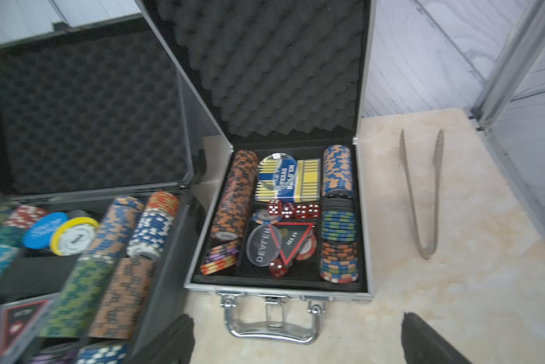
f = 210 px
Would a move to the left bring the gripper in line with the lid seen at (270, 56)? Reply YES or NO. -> YES
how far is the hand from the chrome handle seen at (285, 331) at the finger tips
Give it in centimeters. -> 15.2 cm
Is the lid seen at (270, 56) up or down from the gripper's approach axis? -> up
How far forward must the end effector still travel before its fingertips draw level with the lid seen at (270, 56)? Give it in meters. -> 0.217 m
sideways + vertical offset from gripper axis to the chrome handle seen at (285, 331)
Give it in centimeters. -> 1.7 cm left, then 13.2 cm down
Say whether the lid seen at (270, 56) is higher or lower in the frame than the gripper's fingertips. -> higher
